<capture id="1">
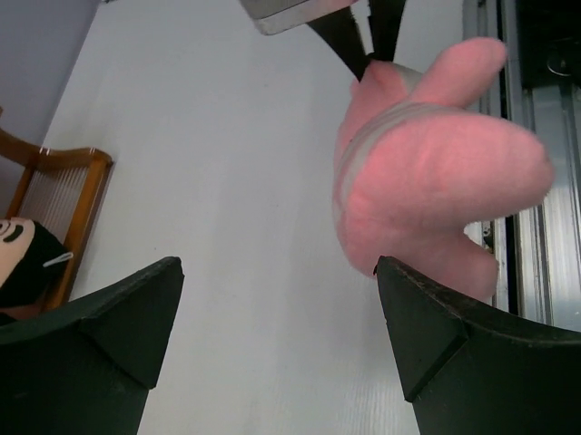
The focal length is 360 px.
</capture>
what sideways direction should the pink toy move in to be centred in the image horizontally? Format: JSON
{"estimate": "left"}
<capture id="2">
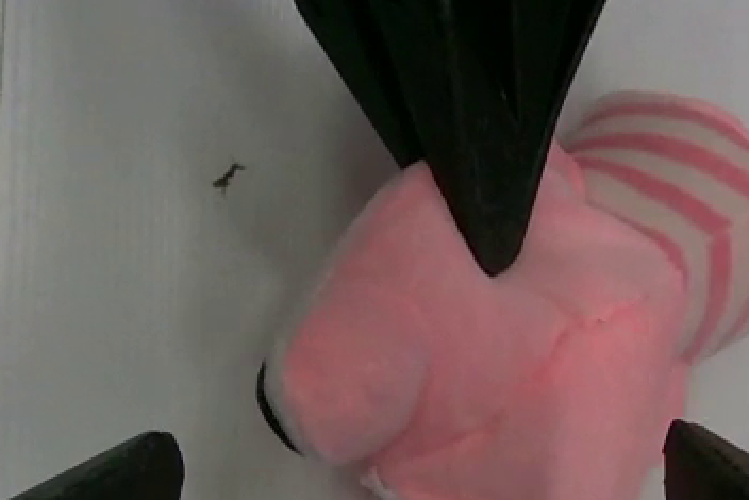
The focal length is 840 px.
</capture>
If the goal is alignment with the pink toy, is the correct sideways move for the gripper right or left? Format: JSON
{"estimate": "right"}
